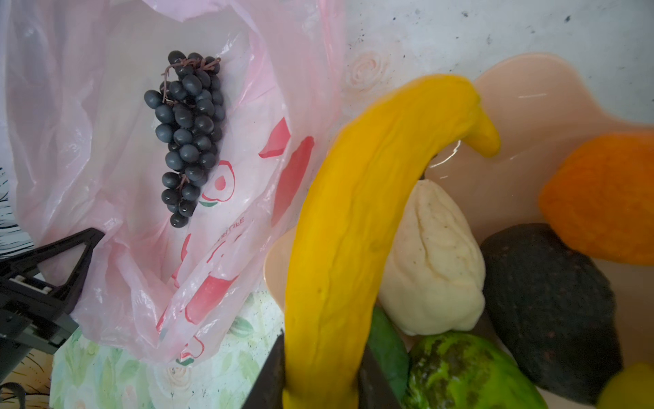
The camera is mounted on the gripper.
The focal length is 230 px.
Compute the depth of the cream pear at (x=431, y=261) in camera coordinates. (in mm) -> 120 millimeters
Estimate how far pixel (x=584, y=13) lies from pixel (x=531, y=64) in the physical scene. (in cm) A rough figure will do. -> 11 centimeters
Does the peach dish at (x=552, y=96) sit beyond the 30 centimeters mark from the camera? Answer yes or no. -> no
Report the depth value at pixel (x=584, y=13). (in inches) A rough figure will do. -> 6 inches
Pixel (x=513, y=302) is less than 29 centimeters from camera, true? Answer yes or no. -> yes
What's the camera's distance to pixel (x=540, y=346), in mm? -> 112 millimeters
